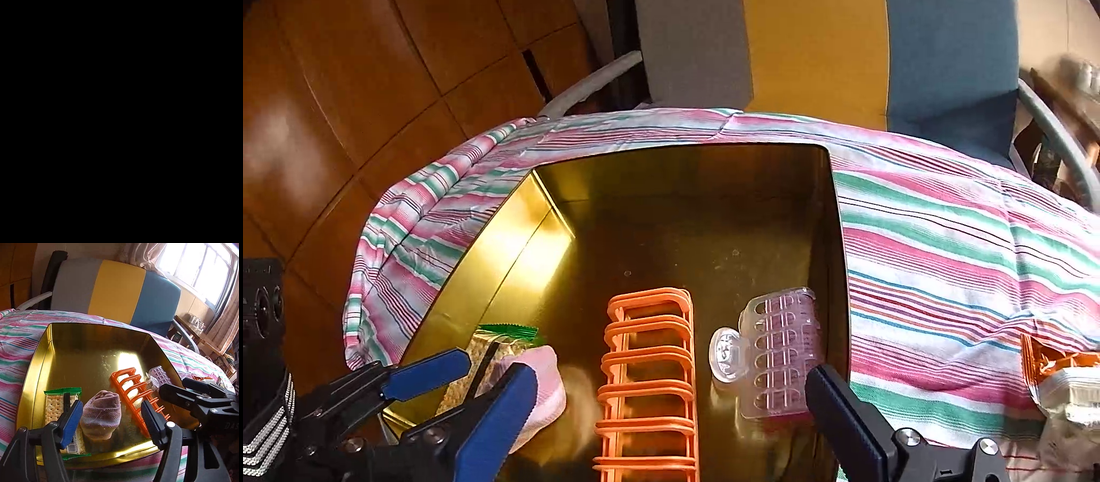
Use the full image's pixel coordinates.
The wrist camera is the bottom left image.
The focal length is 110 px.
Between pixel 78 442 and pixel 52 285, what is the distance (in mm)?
1160

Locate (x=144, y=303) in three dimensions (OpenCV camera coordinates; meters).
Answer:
(0.217, -0.498, 0.850)

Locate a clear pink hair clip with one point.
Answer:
(158, 376)

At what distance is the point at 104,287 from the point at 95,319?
0.570 metres

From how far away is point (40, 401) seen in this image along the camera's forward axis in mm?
143

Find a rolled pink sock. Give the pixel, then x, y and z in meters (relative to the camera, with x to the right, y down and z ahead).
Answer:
(101,416), at (-0.021, 0.063, 0.121)

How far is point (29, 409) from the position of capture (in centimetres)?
11.5

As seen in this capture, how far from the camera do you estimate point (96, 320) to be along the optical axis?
39.8 centimetres

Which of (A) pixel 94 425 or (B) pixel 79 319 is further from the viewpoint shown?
(B) pixel 79 319

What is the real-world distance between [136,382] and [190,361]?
13.76 inches

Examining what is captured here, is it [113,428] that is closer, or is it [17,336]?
[113,428]

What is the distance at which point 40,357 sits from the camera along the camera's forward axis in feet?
0.591

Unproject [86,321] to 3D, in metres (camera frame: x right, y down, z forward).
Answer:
(-0.115, -0.146, 0.371)

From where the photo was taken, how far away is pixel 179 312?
1.178 meters

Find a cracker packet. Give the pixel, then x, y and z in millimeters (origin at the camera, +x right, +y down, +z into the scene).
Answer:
[55, 405], at (-89, 58, 131)

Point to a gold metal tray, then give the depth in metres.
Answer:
[40, 360], 0.182 metres

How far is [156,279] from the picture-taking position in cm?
74.6

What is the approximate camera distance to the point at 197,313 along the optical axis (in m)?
1.154

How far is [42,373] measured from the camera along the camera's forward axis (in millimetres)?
180

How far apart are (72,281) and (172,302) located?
2.911ft

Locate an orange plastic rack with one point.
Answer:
(136, 392)

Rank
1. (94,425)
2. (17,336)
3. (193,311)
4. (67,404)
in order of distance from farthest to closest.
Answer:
(193,311) > (17,336) > (67,404) > (94,425)
